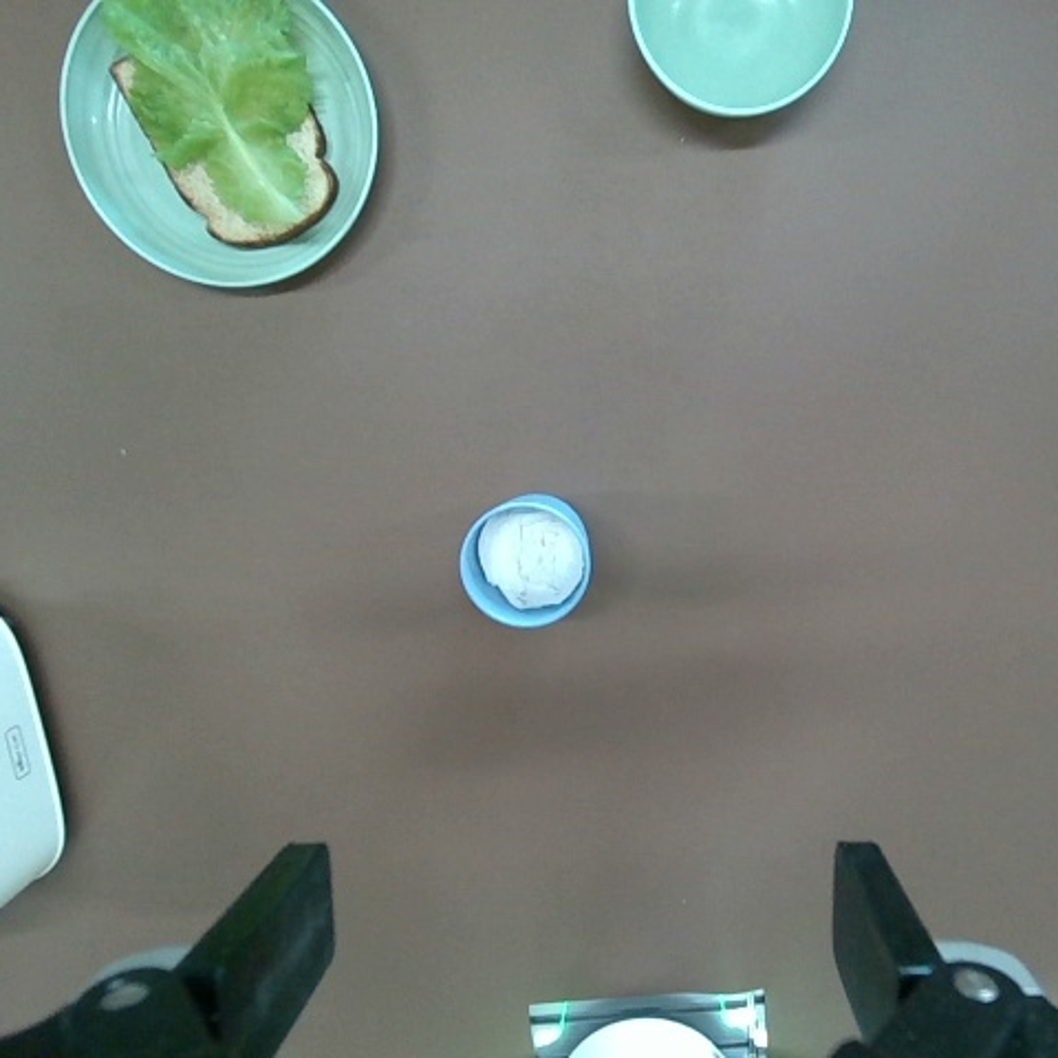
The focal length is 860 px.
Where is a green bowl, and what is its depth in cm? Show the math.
Pixel: (739, 42)
Edge pixels: (644, 59), (836, 59)
Size in pixels = 836 - 644 = 192 px
True size ≈ 11.6 cm
Distance = focal length × true size / size in pixels = 860 × 11.6 / 192 = 52.0 cm
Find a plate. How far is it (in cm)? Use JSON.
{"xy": [117, 166], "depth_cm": 55.0}
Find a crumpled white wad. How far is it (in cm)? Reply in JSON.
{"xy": [530, 552], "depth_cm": 56.4}
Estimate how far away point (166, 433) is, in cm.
60.1
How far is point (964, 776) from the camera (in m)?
0.665
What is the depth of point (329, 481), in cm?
61.0
